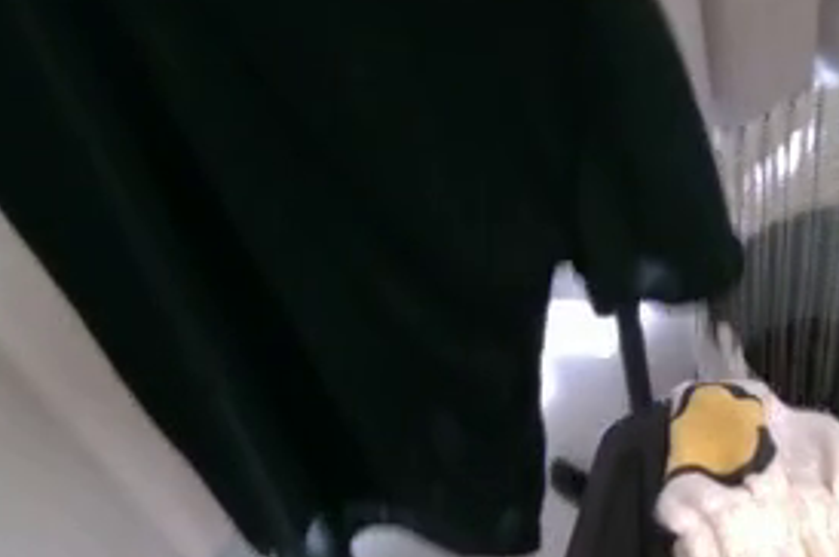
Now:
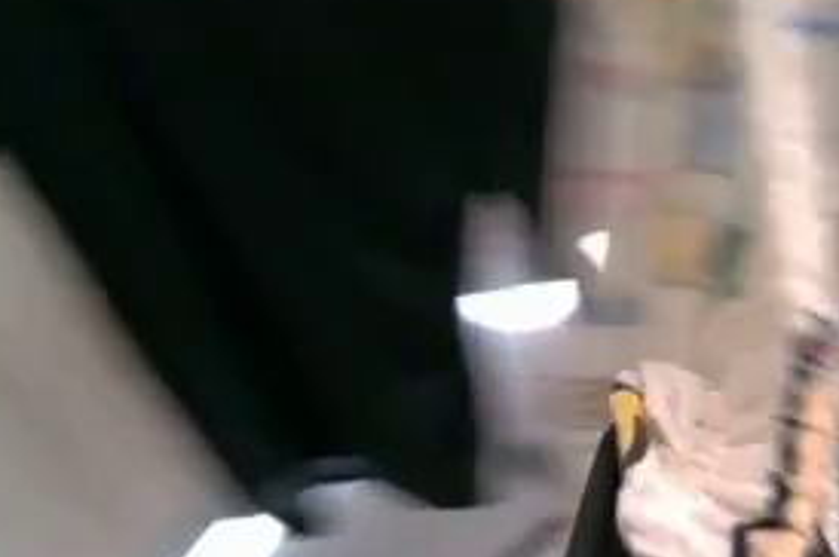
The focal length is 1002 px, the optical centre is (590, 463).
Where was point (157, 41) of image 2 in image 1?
[198, 111]
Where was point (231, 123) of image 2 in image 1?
[279, 197]
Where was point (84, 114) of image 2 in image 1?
[115, 189]
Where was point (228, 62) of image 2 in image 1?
[277, 133]
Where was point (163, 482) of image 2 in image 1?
[192, 519]
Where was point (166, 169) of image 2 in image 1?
[206, 245]
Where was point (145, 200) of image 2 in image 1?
[182, 277]
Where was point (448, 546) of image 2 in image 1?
out of view
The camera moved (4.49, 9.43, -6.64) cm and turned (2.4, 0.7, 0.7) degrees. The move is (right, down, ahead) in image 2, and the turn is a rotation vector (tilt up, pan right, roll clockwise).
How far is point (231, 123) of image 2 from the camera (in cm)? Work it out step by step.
In image 1: (279, 197)
Lens distortion: small
Corrected for the turn = (279, 197) rotated by (-2.4, -0.7, -0.7) degrees = (266, 244)
Parallax in y = 244 − 123 = 121 px
Pixels from centre = 244 − 463 = -219 px
Depth = (focal length × move down − pixels from centre × move ahead) / parallax = (1002 × 9.43 − (-219) × (-6.64)) / 121 = (9448.86 − 1454.16) / 121 = 7994.7 / 121 = 66.1 cm
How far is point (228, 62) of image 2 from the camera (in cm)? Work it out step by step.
In image 1: (277, 133)
Lens distortion: small
Corrected for the turn = (277, 133) rotated by (-2.4, -0.7, -0.7) degrees = (264, 182)
Parallax in y = 182 − 62 = 120 px
Pixels from centre = 182 − 463 = -281 px
Depth = (focal length × move down − pixels from centre × move ahead) / parallax = (1002 × 9.43 − (-281) × (-6.64)) / 120 = (9448.86 − 1865.84) / 120 = 7583.02 / 120 = 63.2 cm
